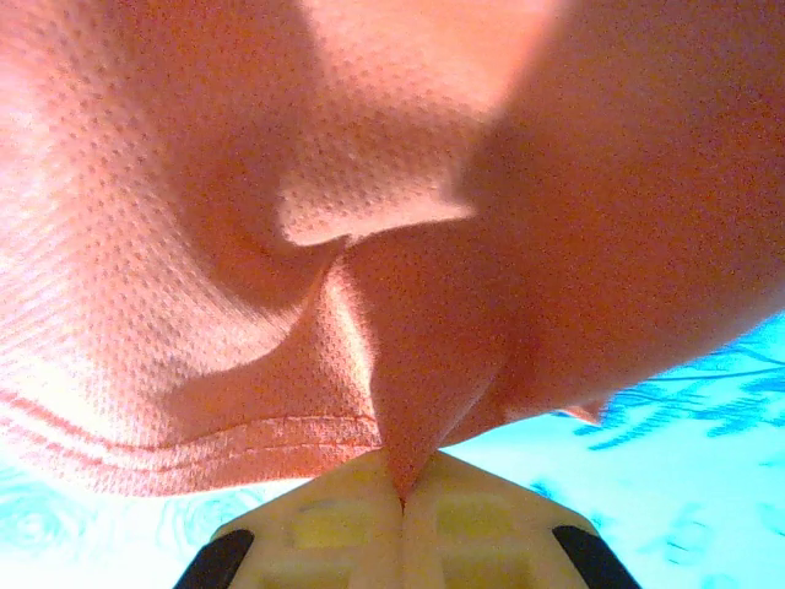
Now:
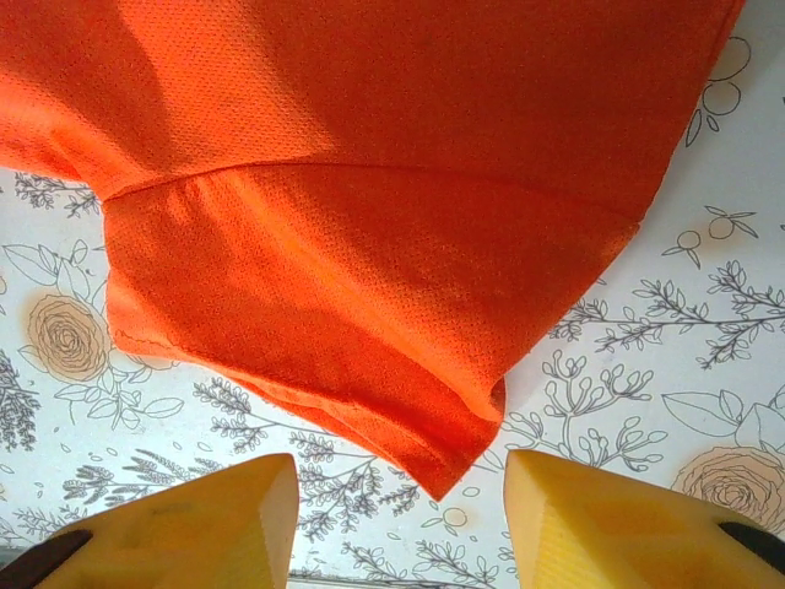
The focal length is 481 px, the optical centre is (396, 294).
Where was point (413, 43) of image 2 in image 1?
out of view
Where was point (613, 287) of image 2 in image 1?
out of view
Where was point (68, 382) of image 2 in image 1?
out of view
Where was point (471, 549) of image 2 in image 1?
out of view
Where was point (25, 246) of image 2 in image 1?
out of view
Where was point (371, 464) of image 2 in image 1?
out of view
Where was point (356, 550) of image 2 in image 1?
out of view
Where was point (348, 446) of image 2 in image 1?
out of view
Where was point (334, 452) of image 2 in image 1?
out of view
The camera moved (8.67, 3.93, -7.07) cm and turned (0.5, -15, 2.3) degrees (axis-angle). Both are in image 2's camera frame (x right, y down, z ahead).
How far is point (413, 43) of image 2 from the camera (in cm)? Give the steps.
In image 1: out of view, so can't triangulate
Depth ≈ 13.6 cm
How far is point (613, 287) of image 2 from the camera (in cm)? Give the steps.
In image 1: out of view, so can't triangulate
Depth ≈ 15.0 cm
